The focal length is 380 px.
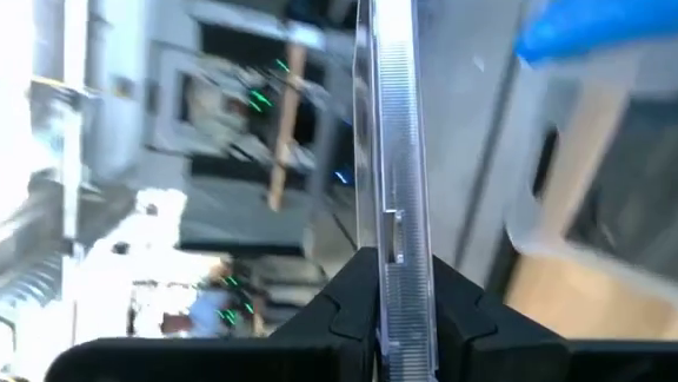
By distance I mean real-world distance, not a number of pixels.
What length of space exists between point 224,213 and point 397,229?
3469mm

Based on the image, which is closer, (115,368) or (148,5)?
(115,368)

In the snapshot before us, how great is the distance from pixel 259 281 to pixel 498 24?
2.719 m

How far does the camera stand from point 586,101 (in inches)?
11.26

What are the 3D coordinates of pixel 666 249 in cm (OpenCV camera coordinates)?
(18.7, 3.3, 20.6)

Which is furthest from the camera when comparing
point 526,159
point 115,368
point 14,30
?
point 14,30

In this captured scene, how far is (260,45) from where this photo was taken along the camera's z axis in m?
3.148

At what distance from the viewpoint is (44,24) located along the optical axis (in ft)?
9.056

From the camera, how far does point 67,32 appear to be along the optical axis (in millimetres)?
2891

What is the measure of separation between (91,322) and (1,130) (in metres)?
1.607

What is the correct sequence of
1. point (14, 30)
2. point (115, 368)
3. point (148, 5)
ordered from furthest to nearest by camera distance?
point (148, 5) > point (14, 30) > point (115, 368)

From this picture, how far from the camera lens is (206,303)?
131.02 inches

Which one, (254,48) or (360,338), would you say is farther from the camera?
(254,48)

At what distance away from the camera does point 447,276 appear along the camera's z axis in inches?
3.26

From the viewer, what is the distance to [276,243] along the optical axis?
345.1 cm

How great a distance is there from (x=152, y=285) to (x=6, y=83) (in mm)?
1760

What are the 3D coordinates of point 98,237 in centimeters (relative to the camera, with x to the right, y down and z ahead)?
(-200.0, 38.8, 322.4)

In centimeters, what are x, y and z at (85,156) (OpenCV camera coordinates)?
(-205.7, -28.1, 316.4)

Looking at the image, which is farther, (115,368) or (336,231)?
(336,231)

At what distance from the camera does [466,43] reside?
6.446 ft

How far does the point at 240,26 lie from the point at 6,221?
7.156ft

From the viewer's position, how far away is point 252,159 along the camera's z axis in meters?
3.311

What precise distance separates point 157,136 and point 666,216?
3.525 m
